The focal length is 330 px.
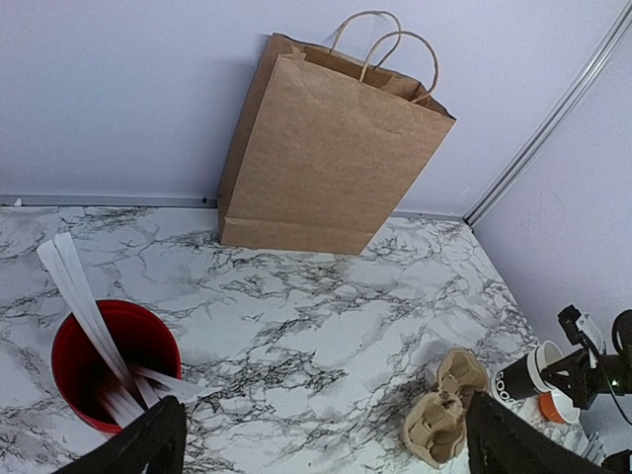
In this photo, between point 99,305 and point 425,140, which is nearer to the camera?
point 99,305

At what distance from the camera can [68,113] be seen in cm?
35.3

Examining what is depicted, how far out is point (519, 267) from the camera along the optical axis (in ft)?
2.677

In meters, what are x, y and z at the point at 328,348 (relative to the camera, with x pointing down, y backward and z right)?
(0.151, -0.466, 0.009)

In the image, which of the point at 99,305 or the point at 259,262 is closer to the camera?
the point at 99,305

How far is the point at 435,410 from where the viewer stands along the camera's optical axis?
418mm

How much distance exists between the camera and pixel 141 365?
29.1cm

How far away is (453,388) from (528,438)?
0.495 metres

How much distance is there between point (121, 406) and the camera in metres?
0.197

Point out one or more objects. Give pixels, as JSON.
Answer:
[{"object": "red holder", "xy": [110, 366]}]

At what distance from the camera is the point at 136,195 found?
1.677 ft

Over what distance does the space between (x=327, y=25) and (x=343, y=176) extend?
0.218m

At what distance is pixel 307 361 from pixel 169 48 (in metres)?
0.459

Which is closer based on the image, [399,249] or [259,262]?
[259,262]

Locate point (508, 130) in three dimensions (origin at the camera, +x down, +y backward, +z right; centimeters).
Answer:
(-27.4, -69.6, 45.3)

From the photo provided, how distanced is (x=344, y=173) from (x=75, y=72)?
0.399 meters

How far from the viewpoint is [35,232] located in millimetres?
372

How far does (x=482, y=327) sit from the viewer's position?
24.96 inches
